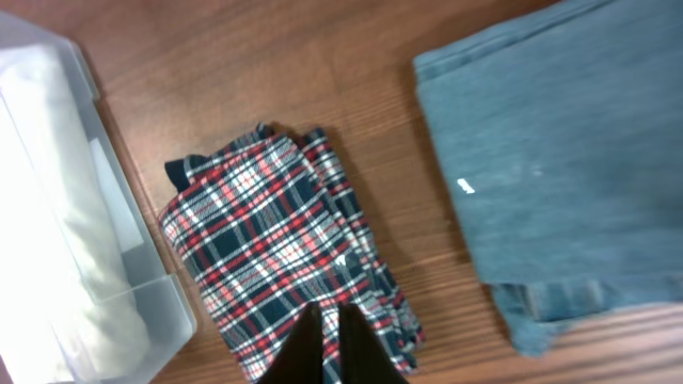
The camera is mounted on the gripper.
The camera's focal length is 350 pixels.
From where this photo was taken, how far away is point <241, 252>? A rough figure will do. 0.29 metres.
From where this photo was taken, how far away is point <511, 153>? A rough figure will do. 0.25 metres.
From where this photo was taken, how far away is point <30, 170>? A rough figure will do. 0.33 metres.
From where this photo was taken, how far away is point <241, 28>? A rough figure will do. 0.32 metres.
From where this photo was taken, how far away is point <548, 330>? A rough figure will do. 0.27 metres.
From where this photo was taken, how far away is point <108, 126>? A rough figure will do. 0.37 metres.
